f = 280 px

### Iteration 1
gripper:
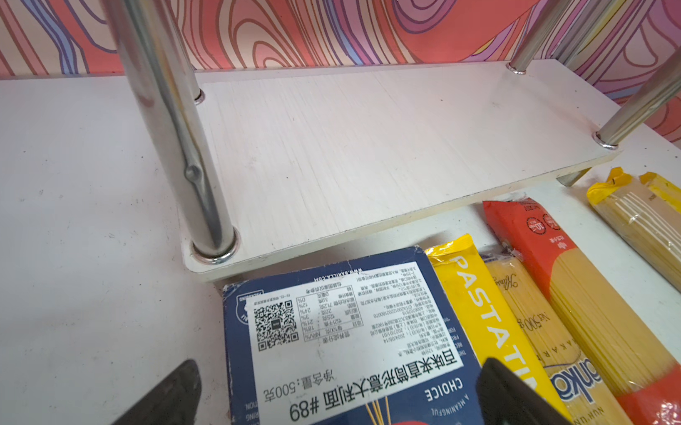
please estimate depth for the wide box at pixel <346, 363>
6 inches

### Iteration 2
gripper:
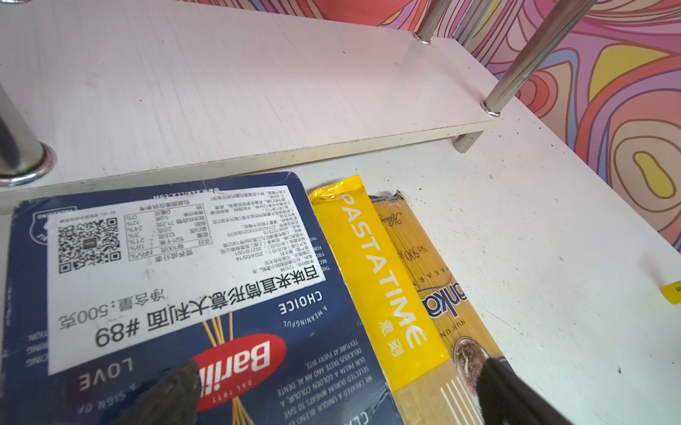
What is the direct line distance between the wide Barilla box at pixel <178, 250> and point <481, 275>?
11 inches
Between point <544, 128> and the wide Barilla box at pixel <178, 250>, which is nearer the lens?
the wide Barilla box at pixel <178, 250>
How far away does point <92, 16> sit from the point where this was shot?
9 inches
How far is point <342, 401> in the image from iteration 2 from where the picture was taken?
5 inches

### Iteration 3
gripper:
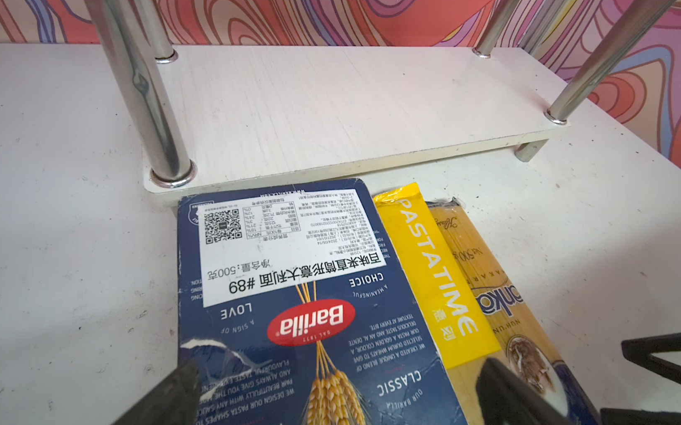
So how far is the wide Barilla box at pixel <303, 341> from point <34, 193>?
11 inches
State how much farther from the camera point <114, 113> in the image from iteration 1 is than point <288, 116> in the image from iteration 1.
2 inches
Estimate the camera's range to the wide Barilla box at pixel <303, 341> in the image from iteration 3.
6 inches
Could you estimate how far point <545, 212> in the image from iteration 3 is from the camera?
14 inches
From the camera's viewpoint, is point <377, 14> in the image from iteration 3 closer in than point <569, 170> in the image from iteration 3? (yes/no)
no
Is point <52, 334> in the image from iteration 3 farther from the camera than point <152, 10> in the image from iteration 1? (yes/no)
yes
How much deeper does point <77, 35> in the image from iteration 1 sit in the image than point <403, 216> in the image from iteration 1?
5 inches
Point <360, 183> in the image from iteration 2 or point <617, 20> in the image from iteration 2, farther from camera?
point <617, 20> in the image from iteration 2
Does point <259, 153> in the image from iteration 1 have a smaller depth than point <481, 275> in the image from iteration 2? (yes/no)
yes
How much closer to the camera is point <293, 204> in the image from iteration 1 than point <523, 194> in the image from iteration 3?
6 inches
